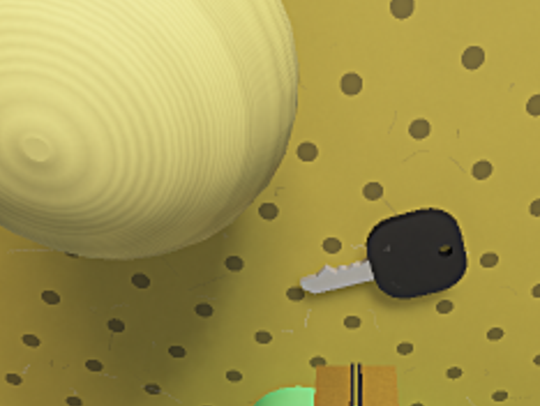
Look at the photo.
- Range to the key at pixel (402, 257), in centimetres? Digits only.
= 15.8
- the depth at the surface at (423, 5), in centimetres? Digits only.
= 13.0
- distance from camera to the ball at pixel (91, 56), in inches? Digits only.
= 3.1
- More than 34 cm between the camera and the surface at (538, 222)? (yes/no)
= No
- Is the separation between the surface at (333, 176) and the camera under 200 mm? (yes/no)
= Yes
